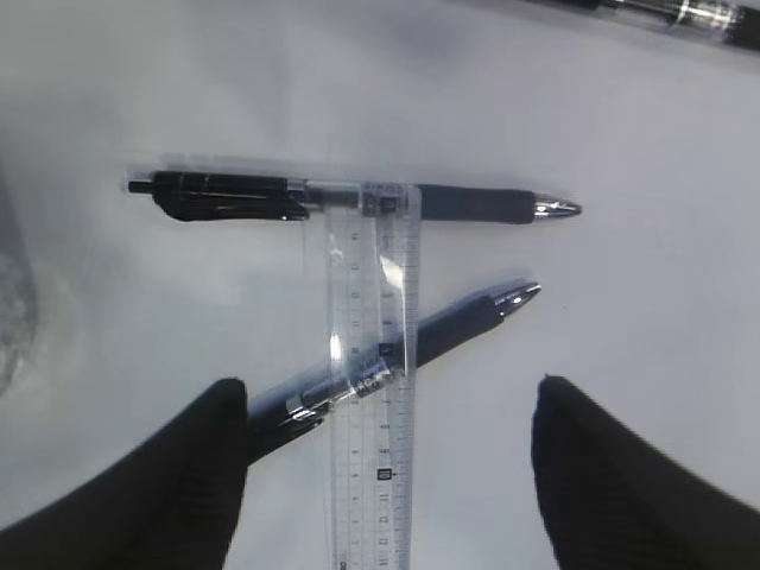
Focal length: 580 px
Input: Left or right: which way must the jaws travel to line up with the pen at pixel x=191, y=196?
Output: left
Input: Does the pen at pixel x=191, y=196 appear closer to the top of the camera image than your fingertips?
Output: yes
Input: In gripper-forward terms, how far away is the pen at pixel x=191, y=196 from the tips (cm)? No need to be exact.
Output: 8
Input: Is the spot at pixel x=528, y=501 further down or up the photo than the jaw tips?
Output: down
